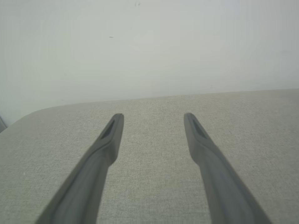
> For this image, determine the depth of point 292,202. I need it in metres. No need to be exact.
about 0.16 metres
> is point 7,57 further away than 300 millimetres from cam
yes
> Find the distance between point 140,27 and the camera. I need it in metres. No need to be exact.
about 0.52 metres
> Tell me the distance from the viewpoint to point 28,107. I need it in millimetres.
about 720 millimetres
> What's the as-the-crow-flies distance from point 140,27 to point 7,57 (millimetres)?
about 546 millimetres
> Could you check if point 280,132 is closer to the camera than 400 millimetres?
yes
